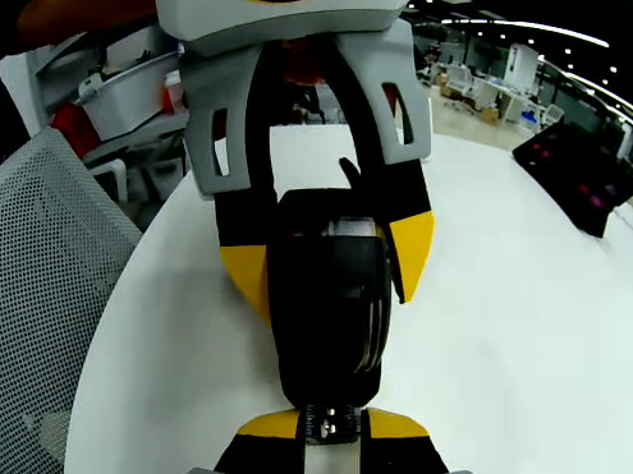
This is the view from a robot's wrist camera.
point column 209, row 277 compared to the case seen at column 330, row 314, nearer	the case seen at column 330, row 314
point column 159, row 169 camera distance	1.315 m
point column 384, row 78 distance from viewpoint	0.088 m
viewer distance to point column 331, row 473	0.095 m
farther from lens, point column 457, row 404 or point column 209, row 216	point column 209, row 216
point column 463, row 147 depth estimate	0.397 m
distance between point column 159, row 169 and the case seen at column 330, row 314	1.575 m
